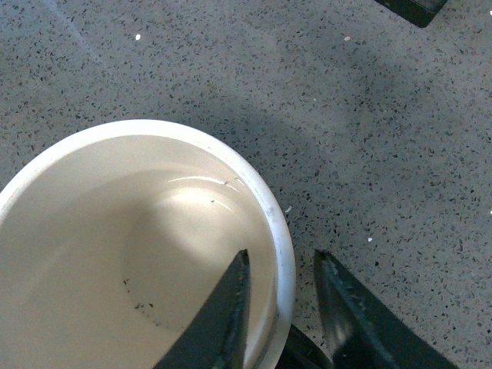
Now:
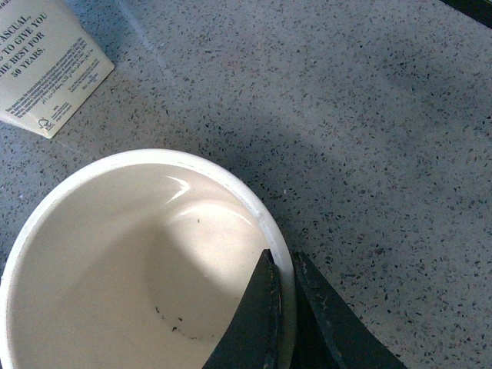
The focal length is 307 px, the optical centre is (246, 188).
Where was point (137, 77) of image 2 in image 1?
out of view
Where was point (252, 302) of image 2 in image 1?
on the gripper
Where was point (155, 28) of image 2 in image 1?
out of view
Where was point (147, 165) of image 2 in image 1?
moved
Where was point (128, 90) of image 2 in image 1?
out of view
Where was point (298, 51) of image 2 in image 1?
out of view
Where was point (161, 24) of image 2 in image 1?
out of view
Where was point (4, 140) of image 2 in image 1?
out of view
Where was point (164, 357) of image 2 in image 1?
out of view
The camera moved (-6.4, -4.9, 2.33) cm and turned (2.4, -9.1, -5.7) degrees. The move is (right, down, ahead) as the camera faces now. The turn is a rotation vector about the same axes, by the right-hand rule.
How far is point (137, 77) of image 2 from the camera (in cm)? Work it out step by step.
In image 1: out of view, so can't triangulate
Estimated depth ≈ 22.3 cm
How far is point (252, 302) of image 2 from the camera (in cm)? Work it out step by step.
In image 1: it moves with the camera, so can't triangulate
Estimated depth ≈ 7.4 cm
